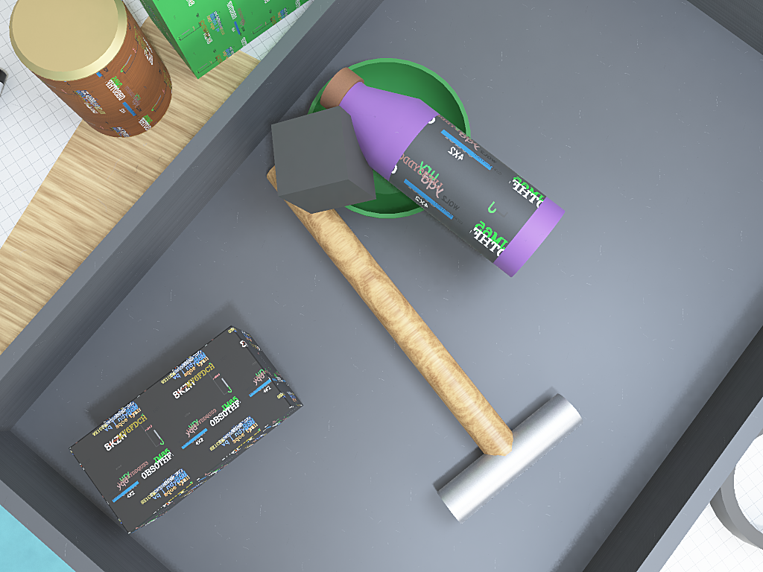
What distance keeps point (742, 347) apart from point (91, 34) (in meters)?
0.49

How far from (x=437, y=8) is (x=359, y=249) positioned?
207 millimetres

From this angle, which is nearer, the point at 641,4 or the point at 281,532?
the point at 281,532

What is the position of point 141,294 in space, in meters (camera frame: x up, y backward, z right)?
(-0.006, -0.535, -0.177)

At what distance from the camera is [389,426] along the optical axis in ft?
1.71

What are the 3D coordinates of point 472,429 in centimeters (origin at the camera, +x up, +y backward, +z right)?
(-9.9, -50.1, 6.3)

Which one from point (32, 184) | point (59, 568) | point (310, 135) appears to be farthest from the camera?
point (59, 568)

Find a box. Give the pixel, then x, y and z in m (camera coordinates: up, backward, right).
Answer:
(185, 428), at (-0.089, -0.454, -0.123)

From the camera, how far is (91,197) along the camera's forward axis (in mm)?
549

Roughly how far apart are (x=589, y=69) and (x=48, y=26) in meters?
0.39

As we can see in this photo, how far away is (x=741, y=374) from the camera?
0.51 metres

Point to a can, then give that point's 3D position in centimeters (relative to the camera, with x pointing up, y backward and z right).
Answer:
[94,62], at (13.9, -44.9, -17.8)

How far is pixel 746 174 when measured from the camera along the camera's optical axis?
551 mm

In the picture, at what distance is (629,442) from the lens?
52.1 centimetres

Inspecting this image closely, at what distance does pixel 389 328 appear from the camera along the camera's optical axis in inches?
20.20

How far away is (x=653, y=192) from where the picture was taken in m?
0.55

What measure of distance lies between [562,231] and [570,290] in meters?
0.04

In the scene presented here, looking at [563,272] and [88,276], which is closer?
[88,276]

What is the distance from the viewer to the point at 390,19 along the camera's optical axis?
0.57 meters
